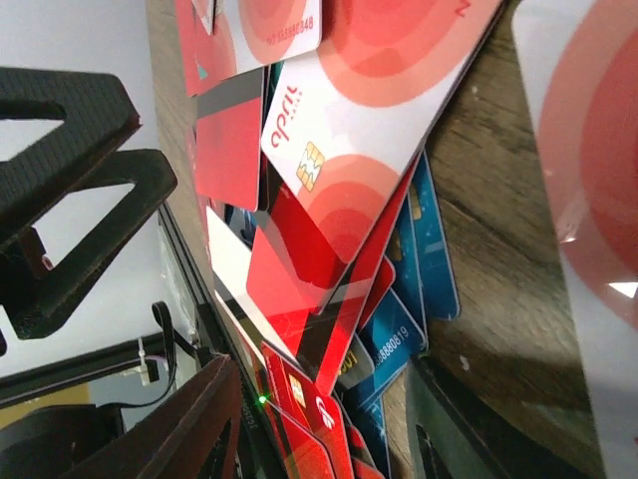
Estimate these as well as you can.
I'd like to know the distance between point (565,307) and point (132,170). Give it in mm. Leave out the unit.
140

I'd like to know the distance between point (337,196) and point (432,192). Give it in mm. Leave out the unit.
25

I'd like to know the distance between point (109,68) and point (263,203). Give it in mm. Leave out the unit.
336

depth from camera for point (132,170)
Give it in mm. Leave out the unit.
143

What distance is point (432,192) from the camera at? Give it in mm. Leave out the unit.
80

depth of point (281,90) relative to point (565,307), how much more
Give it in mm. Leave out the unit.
50

